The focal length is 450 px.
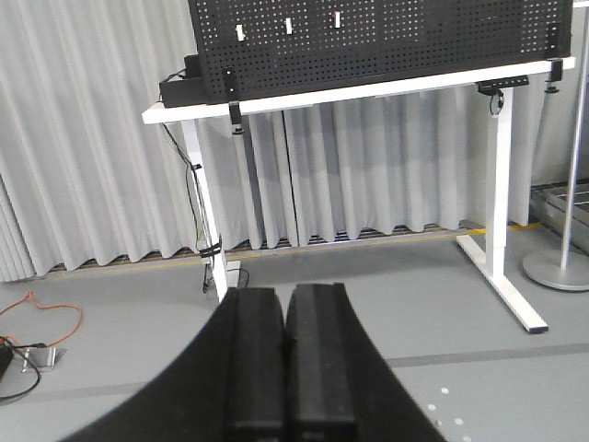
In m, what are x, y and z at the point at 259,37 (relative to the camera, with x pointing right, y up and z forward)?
(-0.066, 0.427, 1.187)

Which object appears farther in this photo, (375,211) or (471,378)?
(375,211)

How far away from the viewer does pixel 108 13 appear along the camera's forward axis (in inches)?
71.88

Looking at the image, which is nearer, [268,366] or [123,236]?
[268,366]

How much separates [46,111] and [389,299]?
164.0cm

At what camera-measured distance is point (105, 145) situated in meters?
2.020

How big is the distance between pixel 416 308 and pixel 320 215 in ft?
2.159

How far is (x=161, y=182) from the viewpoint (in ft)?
6.895

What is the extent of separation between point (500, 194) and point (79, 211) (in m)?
1.791

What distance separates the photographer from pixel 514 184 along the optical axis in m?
2.065

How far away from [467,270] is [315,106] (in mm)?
910

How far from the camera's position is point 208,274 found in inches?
69.98

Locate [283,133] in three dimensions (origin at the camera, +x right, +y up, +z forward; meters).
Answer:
(-0.002, 0.290, 1.957)

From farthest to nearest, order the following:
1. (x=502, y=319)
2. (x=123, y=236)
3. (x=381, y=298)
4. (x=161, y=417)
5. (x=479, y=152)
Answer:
(x=123, y=236)
(x=479, y=152)
(x=381, y=298)
(x=502, y=319)
(x=161, y=417)

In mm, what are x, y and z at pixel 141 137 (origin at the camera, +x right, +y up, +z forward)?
(-628, 280, 2004)

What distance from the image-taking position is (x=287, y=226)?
212.8cm

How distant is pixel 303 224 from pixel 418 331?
2.501 ft

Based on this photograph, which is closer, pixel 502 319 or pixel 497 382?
pixel 497 382

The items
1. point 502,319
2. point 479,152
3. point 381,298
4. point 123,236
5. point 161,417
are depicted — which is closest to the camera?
point 161,417

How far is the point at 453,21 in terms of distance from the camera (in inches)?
46.71

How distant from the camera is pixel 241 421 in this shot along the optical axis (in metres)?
0.074

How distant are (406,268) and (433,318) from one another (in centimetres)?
34.6

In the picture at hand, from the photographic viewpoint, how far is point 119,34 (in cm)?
187.0
